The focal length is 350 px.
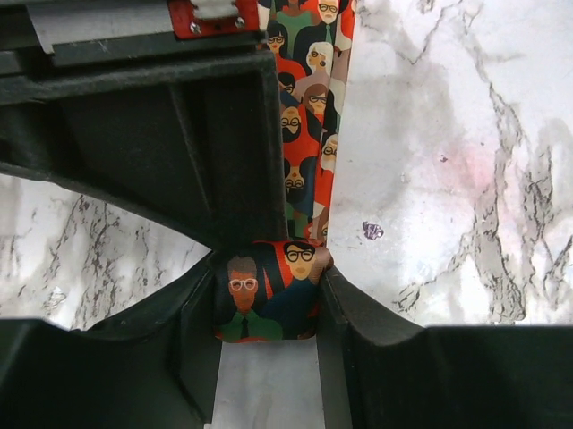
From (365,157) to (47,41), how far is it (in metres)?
0.128

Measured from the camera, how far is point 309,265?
118 millimetres

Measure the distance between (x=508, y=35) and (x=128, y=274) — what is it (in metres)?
0.221

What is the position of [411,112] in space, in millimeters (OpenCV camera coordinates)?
(60, -52, 170)

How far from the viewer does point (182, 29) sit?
7.1cm

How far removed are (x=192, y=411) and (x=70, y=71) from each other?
8.8cm

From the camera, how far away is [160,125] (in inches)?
3.47

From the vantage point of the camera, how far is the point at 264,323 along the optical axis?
4.65 inches

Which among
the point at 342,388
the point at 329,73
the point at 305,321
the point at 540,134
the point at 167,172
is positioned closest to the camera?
the point at 342,388

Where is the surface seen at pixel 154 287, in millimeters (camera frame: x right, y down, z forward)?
(-58, 30, 151)

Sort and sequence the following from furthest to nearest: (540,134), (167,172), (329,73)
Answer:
(540,134) > (329,73) > (167,172)

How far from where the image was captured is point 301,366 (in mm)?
146

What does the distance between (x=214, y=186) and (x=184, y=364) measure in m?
0.048

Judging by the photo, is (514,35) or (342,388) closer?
(342,388)

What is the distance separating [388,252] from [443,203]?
35 mm

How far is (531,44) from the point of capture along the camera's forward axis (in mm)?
179

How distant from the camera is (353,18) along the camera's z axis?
0.166 metres

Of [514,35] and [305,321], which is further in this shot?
[514,35]

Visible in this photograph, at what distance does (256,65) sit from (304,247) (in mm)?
64

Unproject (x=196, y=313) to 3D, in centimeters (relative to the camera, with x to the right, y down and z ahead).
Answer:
(-2.4, 2.4, 8.9)

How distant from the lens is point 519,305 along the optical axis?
0.501ft

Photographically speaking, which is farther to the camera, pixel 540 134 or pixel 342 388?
pixel 540 134

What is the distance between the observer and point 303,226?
0.137 metres
